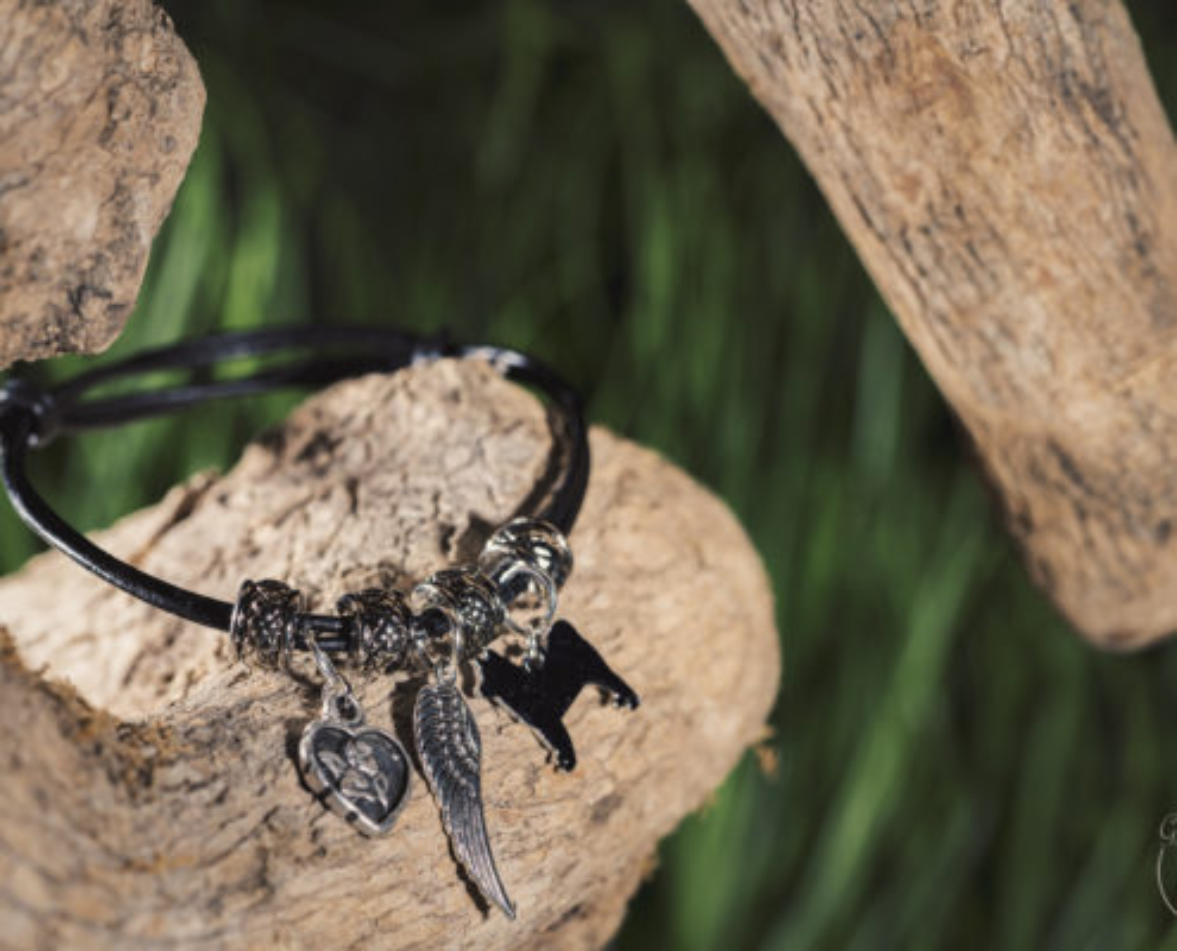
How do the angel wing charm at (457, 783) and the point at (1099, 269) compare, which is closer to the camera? The angel wing charm at (457, 783)
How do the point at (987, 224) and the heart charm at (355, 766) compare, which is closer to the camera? The heart charm at (355, 766)
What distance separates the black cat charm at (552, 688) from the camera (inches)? Around 8.8in
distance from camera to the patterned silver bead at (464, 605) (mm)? Around 219mm
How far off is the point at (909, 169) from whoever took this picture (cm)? Around 23.9cm
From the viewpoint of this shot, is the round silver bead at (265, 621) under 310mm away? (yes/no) Yes
